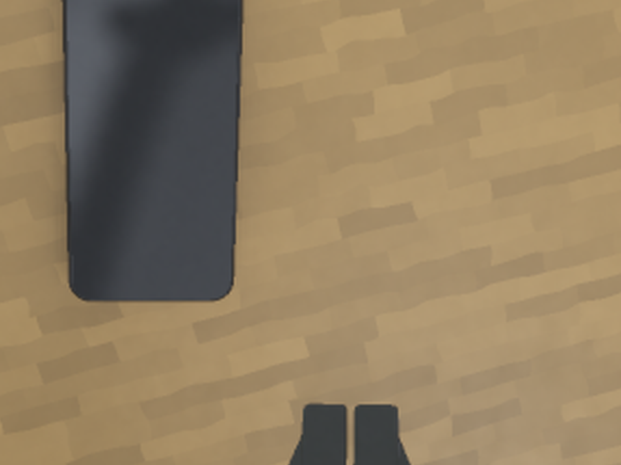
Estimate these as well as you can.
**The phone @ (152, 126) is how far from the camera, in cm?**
~41.8 centimeters

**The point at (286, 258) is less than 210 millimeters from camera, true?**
no

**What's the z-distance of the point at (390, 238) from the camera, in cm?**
~45.8 centimeters

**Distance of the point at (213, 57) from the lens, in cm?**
~41.1 centimeters

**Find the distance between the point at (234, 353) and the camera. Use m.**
~0.468 meters

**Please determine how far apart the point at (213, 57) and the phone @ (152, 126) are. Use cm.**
~4.0 centimeters

